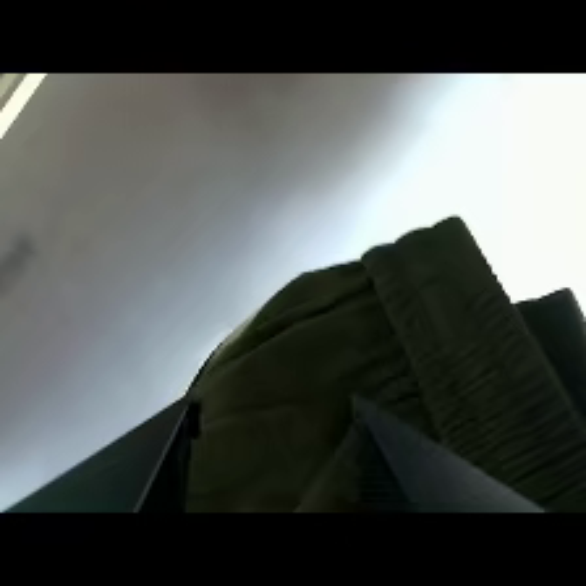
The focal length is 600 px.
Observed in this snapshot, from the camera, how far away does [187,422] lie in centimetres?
14.9

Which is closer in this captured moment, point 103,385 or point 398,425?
point 398,425

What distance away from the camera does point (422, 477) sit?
0.382 feet

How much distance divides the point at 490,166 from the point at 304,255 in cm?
12.7

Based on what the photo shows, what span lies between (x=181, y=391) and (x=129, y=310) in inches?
3.35

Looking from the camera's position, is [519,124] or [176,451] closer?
[176,451]

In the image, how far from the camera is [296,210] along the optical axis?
16.45 inches

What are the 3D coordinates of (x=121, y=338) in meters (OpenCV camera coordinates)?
(-0.106, 0.012, 0.475)

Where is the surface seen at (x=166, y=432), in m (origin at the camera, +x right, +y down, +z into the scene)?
(-0.021, 0.025, 0.138)

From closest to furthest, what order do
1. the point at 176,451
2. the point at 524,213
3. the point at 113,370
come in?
the point at 176,451
the point at 524,213
the point at 113,370

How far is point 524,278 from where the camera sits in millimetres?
337

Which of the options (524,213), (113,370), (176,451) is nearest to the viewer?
(176,451)

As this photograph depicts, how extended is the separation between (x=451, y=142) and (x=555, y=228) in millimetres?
85

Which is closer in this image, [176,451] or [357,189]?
[176,451]

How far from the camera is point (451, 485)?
11.2 centimetres

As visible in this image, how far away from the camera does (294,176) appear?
0.424 meters

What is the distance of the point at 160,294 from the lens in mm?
464

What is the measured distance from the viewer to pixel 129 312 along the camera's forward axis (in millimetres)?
476

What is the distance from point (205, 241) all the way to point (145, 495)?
0.346 meters

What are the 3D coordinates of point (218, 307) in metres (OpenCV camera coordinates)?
(-0.027, -0.012, 0.435)

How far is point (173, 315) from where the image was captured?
1.490 feet

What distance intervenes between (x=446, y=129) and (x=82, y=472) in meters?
0.338

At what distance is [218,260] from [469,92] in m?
0.199
